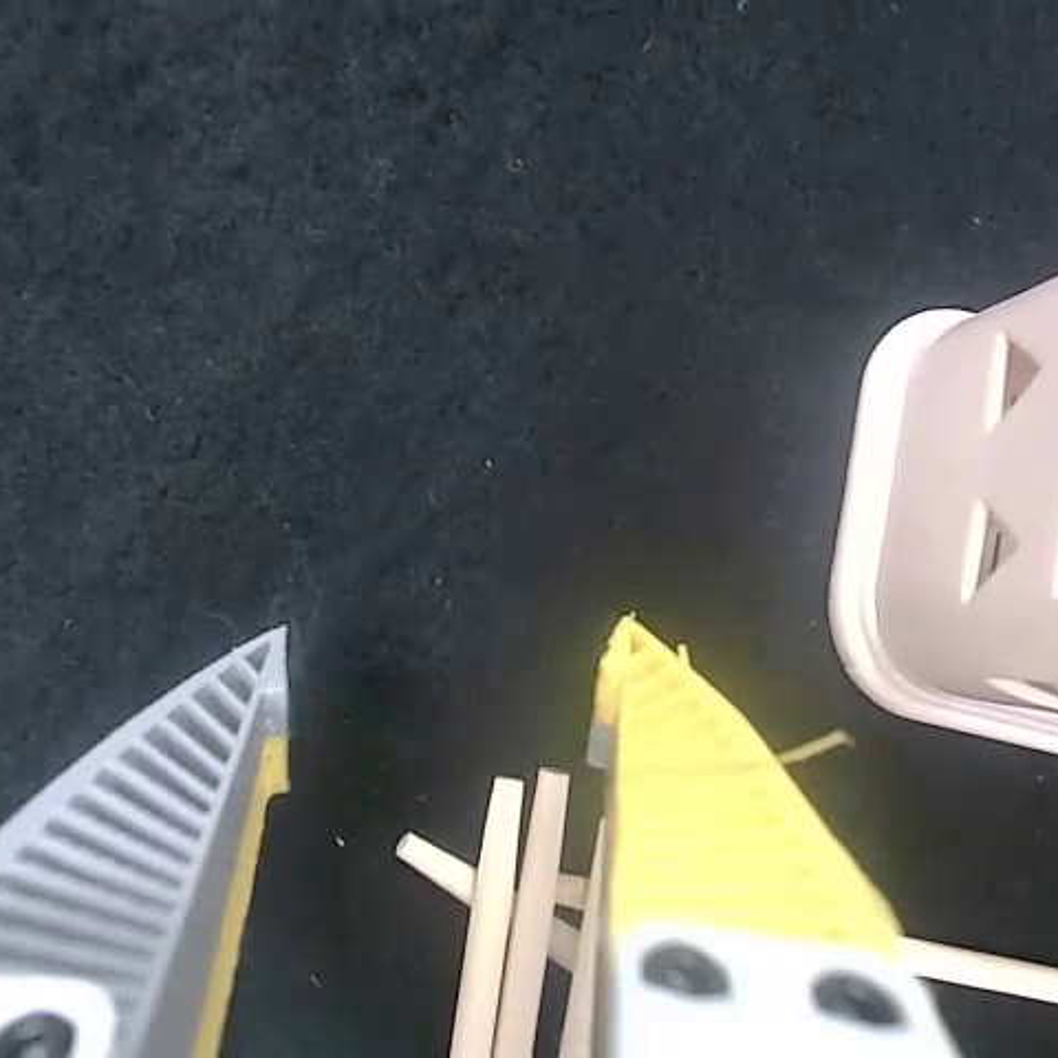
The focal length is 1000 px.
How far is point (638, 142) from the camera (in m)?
0.170
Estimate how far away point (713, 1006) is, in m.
0.073
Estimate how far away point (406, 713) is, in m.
0.150
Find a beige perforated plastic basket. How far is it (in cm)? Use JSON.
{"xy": [984, 594], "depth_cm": 13.2}
